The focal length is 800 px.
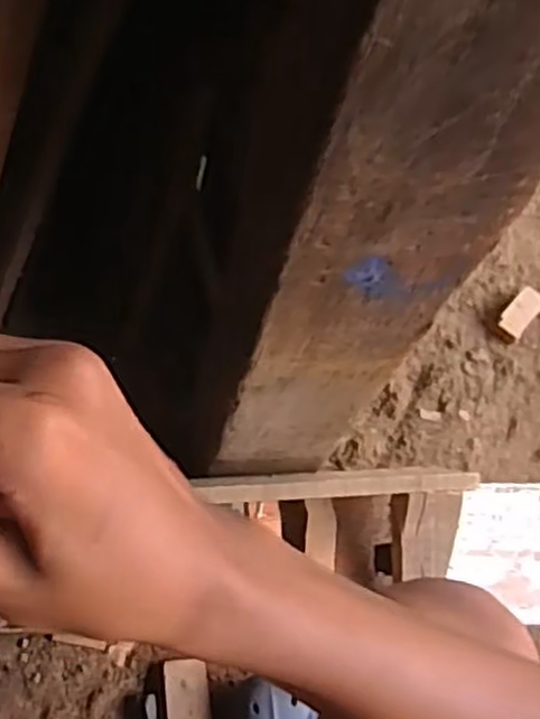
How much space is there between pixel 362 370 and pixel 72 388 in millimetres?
399

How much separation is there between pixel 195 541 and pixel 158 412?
1.999ft

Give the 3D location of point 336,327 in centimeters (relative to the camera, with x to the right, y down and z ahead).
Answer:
(3.8, -1.6, 51.6)

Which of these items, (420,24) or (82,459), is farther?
(420,24)

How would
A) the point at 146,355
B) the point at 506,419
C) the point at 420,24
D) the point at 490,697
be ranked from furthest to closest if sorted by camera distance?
the point at 506,419
the point at 146,355
the point at 420,24
the point at 490,697

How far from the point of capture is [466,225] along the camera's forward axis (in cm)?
43.6

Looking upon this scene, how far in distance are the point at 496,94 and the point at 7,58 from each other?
0.31 meters

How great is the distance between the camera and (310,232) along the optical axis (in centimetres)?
42.4

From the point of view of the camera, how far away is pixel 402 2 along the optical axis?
306 mm

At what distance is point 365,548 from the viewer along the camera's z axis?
0.77 metres

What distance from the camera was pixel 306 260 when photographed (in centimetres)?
44.4

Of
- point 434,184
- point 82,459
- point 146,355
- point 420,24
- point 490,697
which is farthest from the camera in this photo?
point 146,355

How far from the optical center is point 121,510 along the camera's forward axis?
203mm

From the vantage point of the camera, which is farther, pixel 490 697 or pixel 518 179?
pixel 518 179

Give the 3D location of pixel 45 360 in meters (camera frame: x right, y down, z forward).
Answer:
(-0.058, 0.000, 0.202)

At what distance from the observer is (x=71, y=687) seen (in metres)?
0.71

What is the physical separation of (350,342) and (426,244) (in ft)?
0.34

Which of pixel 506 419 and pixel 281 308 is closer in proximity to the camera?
pixel 281 308

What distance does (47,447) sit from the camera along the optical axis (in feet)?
0.61

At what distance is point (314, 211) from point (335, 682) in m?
0.24

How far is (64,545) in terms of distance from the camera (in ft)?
0.64

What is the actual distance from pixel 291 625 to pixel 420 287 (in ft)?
0.95

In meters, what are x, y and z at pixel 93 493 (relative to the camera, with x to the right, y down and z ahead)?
(-0.045, 0.034, 0.196)
